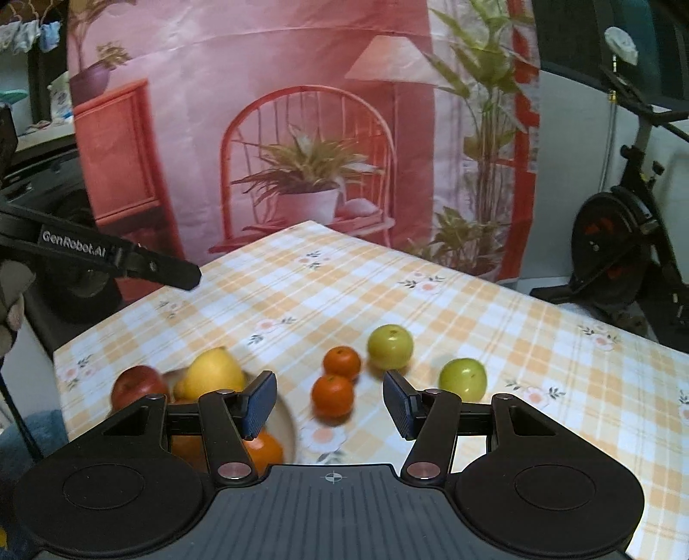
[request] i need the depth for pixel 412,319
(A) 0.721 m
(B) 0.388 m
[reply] (B)
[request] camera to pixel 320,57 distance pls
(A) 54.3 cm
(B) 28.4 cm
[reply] (A)
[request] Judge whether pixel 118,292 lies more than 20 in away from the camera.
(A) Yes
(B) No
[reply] (A)
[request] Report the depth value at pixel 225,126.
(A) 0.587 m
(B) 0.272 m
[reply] (A)
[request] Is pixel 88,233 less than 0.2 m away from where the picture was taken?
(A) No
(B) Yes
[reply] (B)
